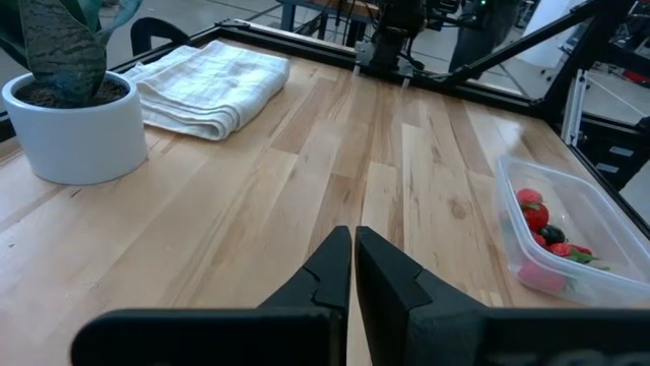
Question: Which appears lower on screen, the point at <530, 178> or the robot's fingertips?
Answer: the robot's fingertips

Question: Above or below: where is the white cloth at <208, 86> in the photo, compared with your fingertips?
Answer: above

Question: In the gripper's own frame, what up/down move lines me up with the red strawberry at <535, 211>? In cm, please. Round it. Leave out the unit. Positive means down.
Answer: 9

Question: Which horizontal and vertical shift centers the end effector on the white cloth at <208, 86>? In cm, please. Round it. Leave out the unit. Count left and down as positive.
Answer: (18, -3)

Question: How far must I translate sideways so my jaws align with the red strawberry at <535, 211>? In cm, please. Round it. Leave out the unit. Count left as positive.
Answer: -22

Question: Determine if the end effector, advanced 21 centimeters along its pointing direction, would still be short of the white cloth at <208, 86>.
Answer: yes

